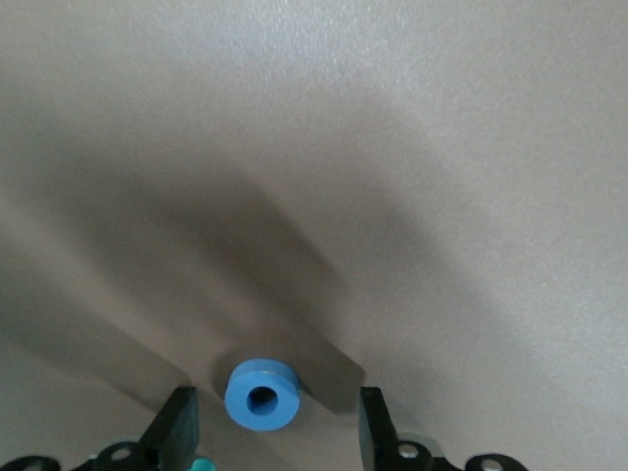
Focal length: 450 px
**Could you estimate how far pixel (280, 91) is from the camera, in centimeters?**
Roughly 12.5 centimeters from the viewpoint.

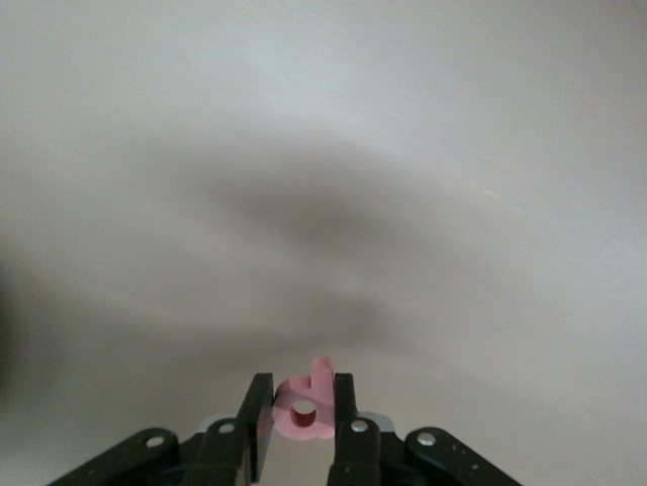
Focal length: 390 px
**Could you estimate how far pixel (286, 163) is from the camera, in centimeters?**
Roughly 20.2 centimeters from the viewpoint.

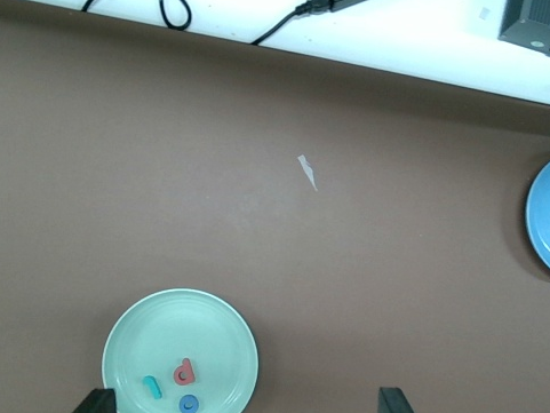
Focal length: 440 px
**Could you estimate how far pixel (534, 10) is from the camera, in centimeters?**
Roughly 61.0 centimeters from the viewpoint.

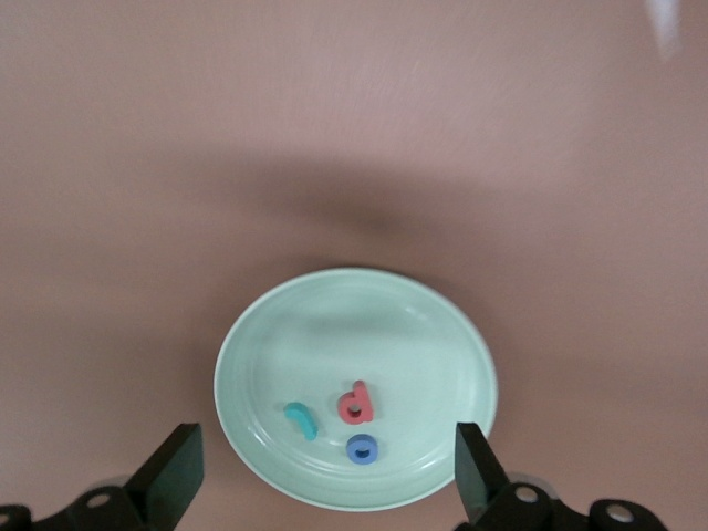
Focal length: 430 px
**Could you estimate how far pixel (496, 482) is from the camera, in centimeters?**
Roughly 11.4 centimeters from the viewpoint.

